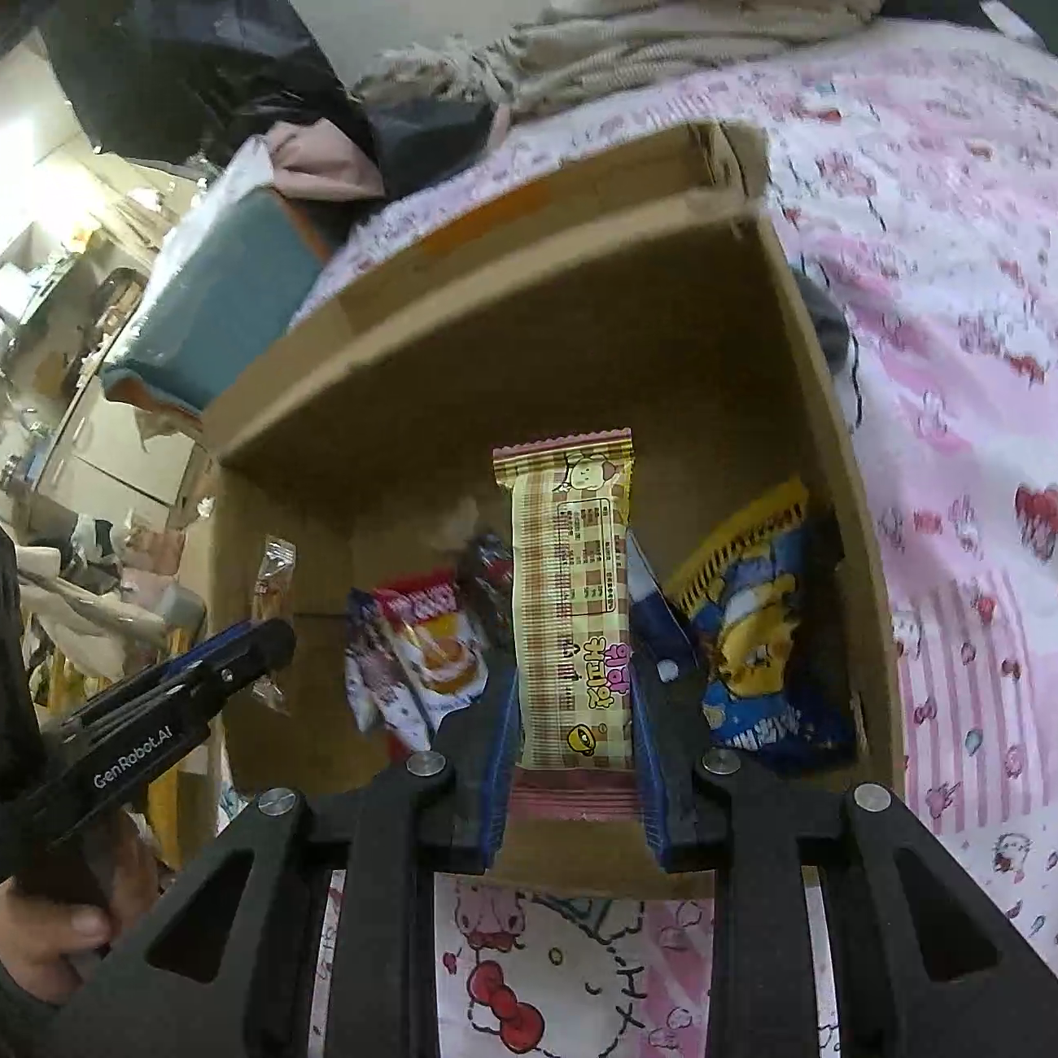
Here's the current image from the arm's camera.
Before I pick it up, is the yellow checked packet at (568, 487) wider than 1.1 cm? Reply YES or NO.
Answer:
YES
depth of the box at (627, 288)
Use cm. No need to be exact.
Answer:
Depth: 15 cm.
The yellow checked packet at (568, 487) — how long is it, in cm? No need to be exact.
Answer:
It's 8 cm long.
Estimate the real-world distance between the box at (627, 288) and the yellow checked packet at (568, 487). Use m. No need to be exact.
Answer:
Looks like 0.08 m.
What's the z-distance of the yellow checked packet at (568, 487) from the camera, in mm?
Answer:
Somewhere near 128 mm.
